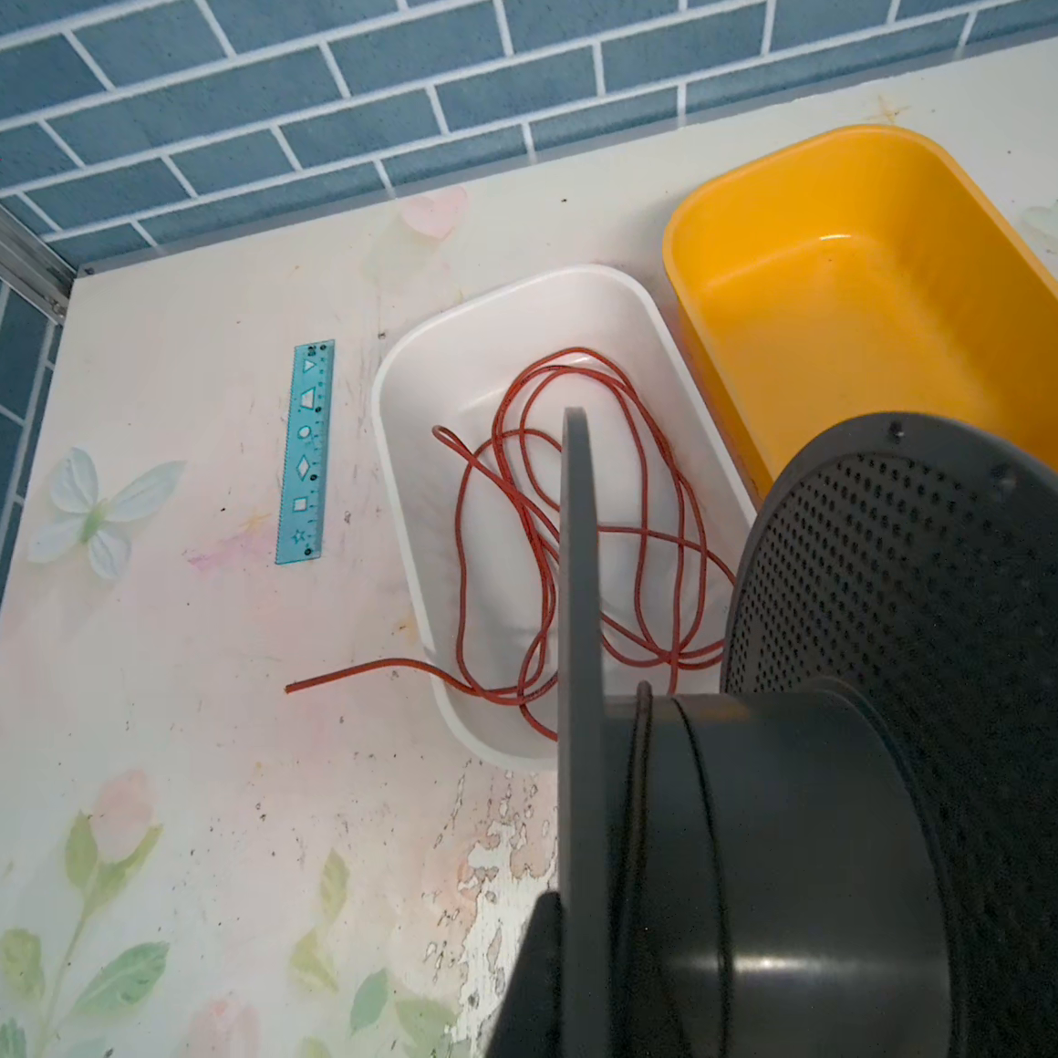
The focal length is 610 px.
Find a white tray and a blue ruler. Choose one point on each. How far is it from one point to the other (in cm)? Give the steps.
White tray: at (409, 362), depth: about 35.6 cm
Blue ruler: at (305, 453), depth: about 41.5 cm
Offset in the image plane: about 9.6 cm
Depth offset = 41.5 - 35.6 = 5.9 cm
Straight-line distance = sqrt(offset in the image plane^2 + depth offset^2) = sqrt(9.6^2 + 5.9^2) = 11.3 cm
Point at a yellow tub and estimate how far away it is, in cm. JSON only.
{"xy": [902, 275], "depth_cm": 38.2}
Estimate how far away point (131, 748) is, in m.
0.36
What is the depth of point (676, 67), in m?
0.47
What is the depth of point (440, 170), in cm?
51.5
